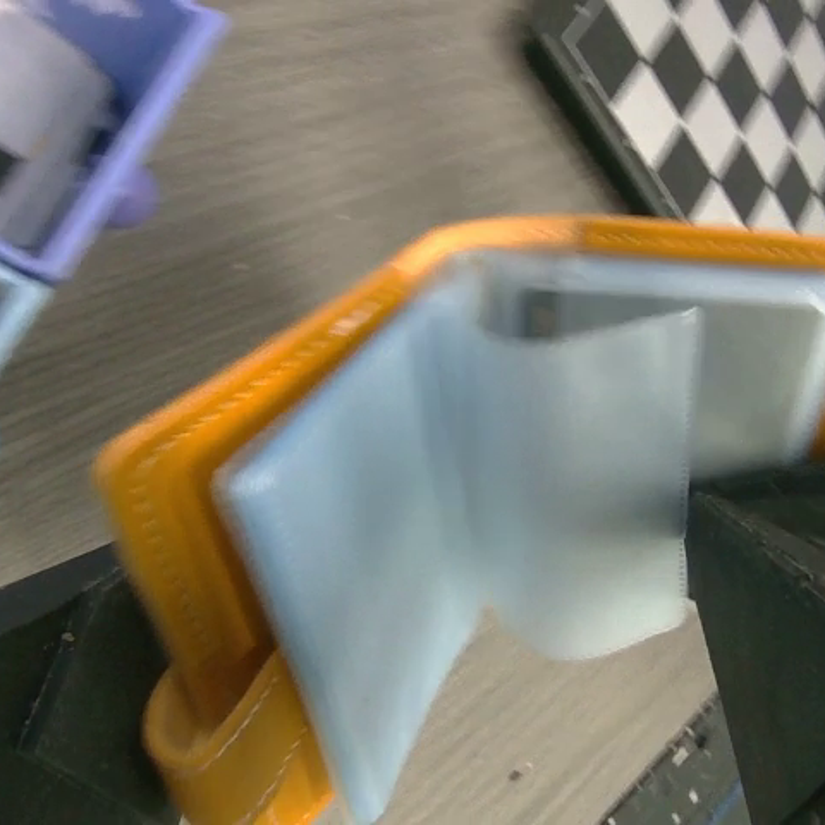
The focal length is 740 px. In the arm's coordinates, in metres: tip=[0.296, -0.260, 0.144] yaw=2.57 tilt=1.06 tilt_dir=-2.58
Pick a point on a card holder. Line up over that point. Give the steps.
Card holder: at (229, 420)
Where the gripper would land: (463, 505)
Error right in the image ≈ -0.057 m
Error up in the image ≈ 0.015 m
Image right, in the arm's axes = (cos(yaw), sin(yaw)) = (cos(2.57), sin(2.57)) = (-0.841, 0.541)
Image up, in the arm's axes = (-sin(yaw), cos(yaw)) = (-0.541, -0.841)
Move = error right · image right + error up · image up = -0.057 · (-0.841, 0.541) + 0.015 · (-0.541, -0.841) = (0.040, -0.043) m
Target = tip + move = (0.296, -0.260) + (0.040, -0.043) = (0.336, -0.303) m
Length of the move = √(0.040² + (-0.043)²) = 0.059 m
Already lined up (within 0.02 m)? 0.059 ≥ 0.02, so no
